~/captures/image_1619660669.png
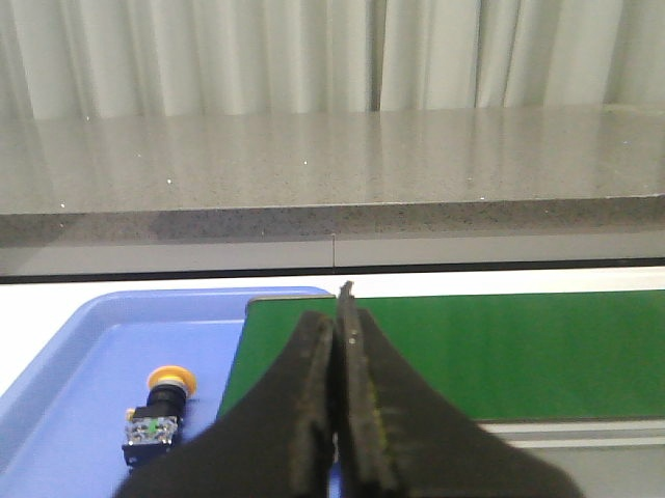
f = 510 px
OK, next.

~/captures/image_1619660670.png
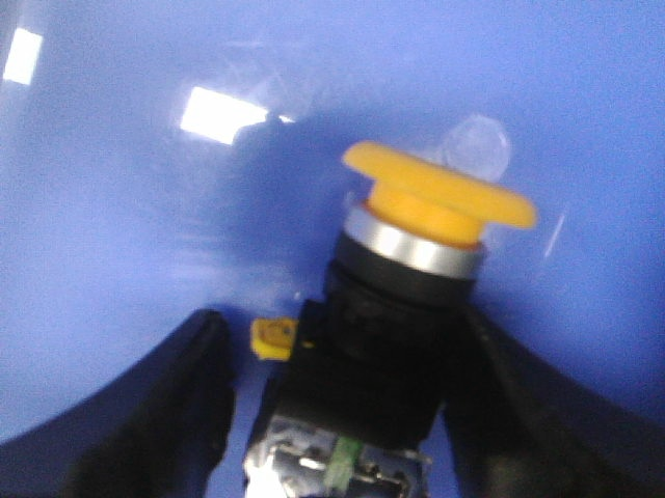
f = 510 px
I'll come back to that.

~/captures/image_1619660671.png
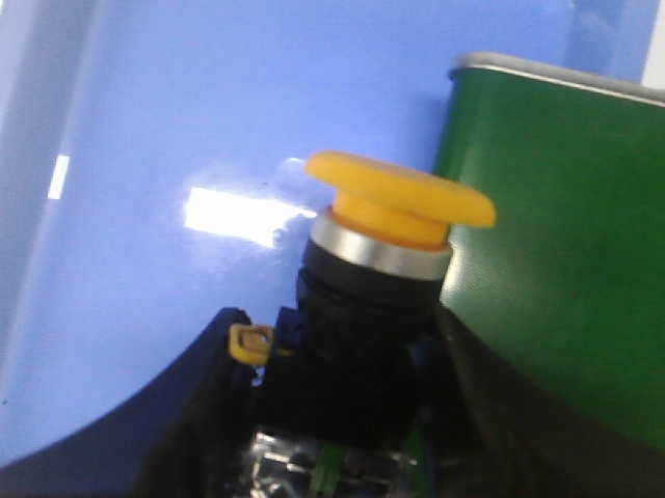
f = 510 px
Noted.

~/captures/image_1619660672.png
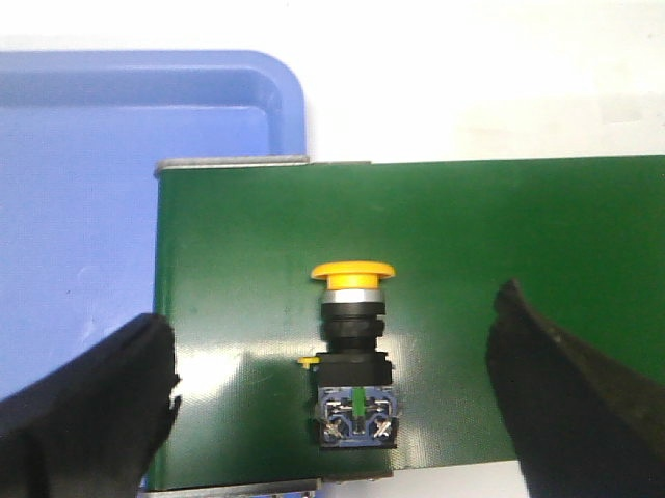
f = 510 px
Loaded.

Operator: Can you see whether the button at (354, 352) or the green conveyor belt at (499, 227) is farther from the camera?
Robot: The green conveyor belt.
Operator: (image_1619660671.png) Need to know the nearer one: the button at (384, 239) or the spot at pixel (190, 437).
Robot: The spot at pixel (190, 437).
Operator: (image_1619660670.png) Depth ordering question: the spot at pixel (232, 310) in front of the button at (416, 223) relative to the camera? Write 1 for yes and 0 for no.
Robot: 0
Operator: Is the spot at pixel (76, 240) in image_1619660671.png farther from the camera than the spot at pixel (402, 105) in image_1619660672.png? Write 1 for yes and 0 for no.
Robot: 0
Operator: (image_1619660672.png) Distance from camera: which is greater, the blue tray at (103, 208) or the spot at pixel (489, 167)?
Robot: The blue tray at (103, 208).
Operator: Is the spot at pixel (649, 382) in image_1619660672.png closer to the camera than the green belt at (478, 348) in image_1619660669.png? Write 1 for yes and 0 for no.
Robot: 1
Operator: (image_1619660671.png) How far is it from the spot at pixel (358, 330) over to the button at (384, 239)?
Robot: 0.019 m.
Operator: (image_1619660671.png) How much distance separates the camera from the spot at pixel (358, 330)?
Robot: 0.100 m.
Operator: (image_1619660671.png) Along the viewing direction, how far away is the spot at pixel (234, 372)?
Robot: 0.100 m.
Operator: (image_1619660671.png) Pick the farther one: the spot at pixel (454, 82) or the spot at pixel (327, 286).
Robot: The spot at pixel (454, 82).
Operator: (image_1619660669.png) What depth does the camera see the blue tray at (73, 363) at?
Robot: 0.471 m.
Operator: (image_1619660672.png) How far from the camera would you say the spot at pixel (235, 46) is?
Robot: 0.352 m.
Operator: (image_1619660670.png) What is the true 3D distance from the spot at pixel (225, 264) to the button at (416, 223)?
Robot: 0.052 m.
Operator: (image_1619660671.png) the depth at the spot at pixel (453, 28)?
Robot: 0.238 m.
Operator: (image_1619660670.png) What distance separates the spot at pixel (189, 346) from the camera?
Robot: 0.102 m.
